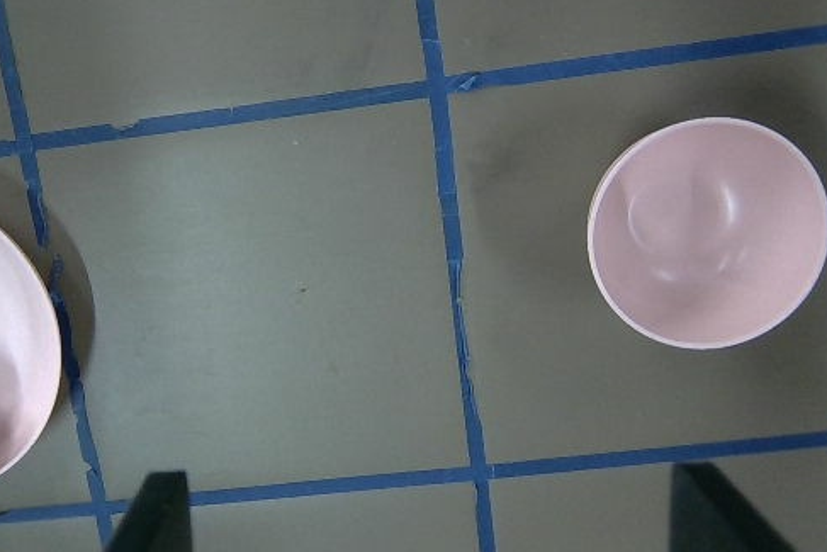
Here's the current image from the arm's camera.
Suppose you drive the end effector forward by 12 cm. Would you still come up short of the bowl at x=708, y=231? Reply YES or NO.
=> YES
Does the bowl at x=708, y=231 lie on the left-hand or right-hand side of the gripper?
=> right
